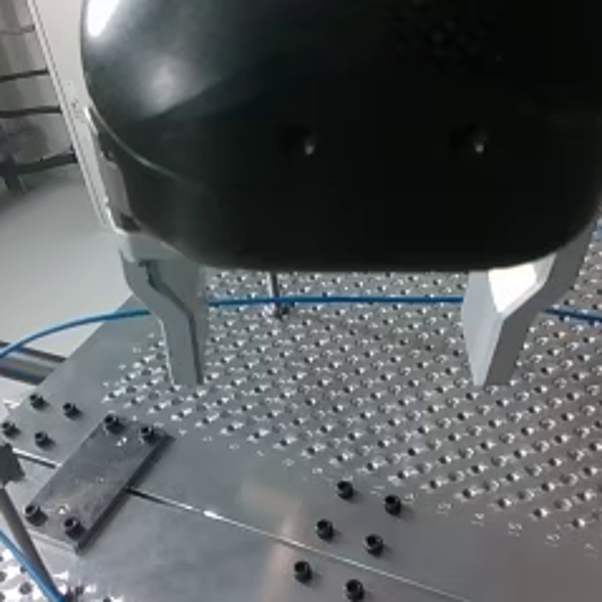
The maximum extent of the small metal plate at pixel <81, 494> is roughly 10cm.
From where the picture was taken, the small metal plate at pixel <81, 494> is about 48cm away.
